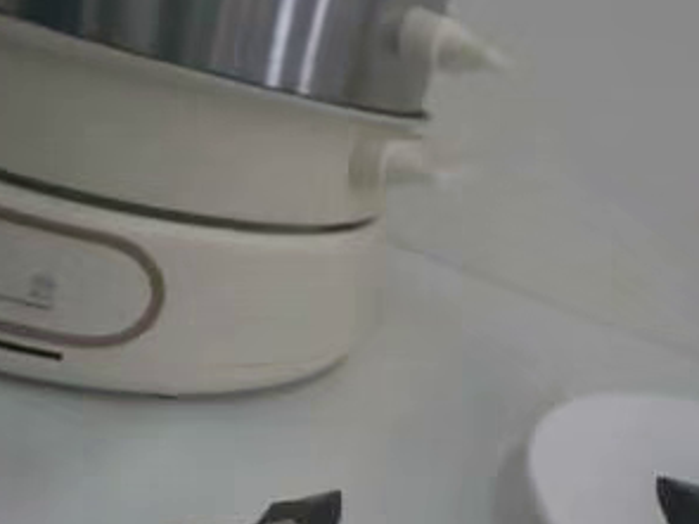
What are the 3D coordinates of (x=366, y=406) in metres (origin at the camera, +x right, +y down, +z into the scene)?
(0.010, 0.079, 0.423)

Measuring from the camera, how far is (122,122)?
319 mm

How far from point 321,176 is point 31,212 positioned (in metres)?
0.118

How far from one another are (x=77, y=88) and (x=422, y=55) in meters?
0.149

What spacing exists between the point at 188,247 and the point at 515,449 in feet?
0.669

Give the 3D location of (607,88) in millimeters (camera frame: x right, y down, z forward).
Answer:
(223, -149, 659)

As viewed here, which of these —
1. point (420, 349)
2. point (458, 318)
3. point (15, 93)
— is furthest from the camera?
point (458, 318)

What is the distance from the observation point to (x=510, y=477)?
0.383 metres

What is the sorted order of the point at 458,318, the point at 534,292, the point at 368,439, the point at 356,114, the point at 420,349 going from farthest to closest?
the point at 534,292 → the point at 458,318 → the point at 420,349 → the point at 368,439 → the point at 356,114

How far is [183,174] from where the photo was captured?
1.093 feet

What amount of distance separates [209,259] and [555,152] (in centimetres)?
42.4

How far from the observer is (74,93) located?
31.3 centimetres

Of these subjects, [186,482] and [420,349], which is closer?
[186,482]

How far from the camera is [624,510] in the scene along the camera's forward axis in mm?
355

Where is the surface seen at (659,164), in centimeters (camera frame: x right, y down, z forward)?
(26.8, -8.5, 65.2)

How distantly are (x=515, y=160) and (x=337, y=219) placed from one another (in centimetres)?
35.3

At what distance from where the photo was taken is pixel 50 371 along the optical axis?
348 millimetres

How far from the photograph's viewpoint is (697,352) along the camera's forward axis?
0.662 meters

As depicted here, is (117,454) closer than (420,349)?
Yes

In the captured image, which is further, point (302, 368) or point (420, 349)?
point (420, 349)

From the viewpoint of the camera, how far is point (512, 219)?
704 mm

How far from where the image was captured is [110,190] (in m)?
0.330

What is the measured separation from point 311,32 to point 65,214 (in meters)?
0.122
